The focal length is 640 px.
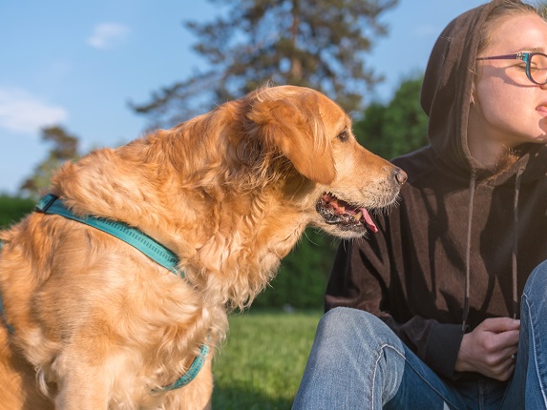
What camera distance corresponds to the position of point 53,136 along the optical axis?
46663mm

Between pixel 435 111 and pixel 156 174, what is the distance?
4.80 ft

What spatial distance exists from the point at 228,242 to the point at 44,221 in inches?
29.2

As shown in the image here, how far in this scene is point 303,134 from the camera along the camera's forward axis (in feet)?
8.42

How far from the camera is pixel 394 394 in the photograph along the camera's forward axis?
2389 mm

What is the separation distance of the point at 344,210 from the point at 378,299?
1.50 ft

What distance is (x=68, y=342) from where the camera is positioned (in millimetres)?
2371

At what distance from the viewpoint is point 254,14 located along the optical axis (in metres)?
24.2

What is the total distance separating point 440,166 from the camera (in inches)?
122

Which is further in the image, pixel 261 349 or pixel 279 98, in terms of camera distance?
pixel 261 349

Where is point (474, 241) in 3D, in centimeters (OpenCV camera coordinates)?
(91, 17, 289)

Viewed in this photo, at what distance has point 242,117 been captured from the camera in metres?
2.75

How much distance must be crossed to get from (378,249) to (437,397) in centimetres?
74

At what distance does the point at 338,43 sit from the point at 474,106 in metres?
22.2

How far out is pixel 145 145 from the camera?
8.91ft

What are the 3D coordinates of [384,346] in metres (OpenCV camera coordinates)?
(0.41, 0.52, 2.37)

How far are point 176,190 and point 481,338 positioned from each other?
131 centimetres

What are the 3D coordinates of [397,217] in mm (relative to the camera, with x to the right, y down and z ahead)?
(584, 61, 3023)

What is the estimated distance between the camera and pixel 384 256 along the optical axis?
2.95 meters

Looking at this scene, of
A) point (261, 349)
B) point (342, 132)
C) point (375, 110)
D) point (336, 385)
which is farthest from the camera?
point (375, 110)

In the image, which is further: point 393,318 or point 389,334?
point 393,318

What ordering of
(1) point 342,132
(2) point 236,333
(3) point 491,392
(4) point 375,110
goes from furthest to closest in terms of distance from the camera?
(4) point 375,110
(2) point 236,333
(1) point 342,132
(3) point 491,392

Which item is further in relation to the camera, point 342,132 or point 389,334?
point 342,132
